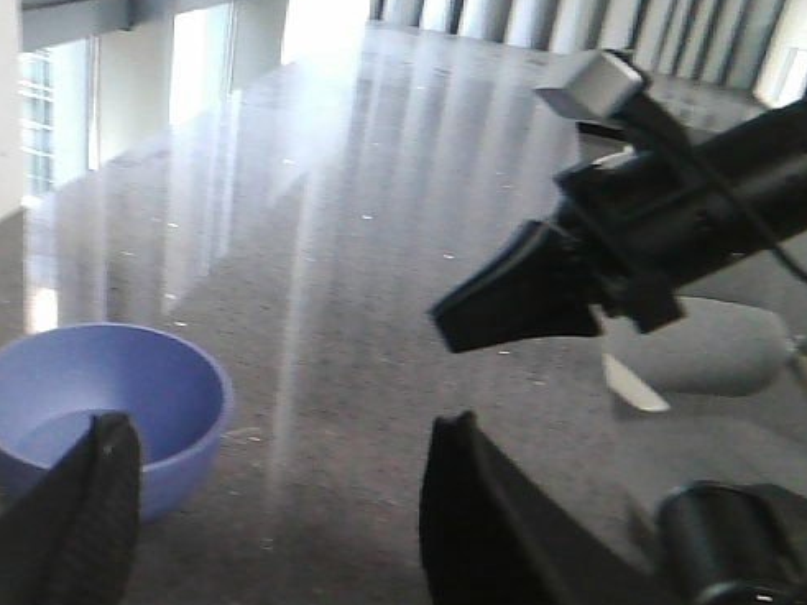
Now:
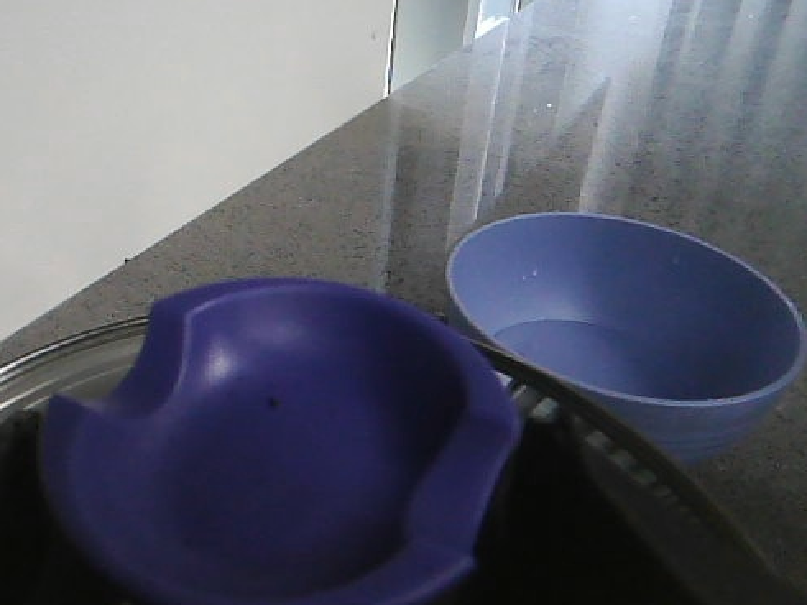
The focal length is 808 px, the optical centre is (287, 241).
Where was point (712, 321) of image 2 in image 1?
[196, 399]
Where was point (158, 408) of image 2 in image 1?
out of view
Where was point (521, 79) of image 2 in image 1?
[152, 190]
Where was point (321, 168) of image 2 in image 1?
out of view
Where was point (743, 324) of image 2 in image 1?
[208, 401]
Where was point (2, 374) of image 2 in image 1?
out of view
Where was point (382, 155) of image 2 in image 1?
[2, 262]
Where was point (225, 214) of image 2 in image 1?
out of view
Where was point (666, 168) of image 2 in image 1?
[242, 269]
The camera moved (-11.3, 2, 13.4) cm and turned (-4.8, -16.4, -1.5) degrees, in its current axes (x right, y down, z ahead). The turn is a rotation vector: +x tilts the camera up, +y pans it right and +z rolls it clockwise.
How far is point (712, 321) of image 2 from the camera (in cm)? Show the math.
Same point in image 1: (196, 399)
Lens distortion: small
Corrected for the turn = (196, 399) rotated by (4.8, 16.4, 1.5) degrees = (426, 331)
Shift in x = 426 - 712 = -286 px
Pixels from centre = 426 - 287 = 139 px
Depth = (focal length * move right - pixels from centre * move ahead) / shift = (808 * (-11.3) - 139 * 13.4) / (-286) = (-9130.4 - 1862.6) / (-286) = -10993 / (-286) = 38.4 cm
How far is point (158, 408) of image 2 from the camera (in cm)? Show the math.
Same point in image 1: out of view, so can't triangulate
Estimated depth ≈ 10.8 cm
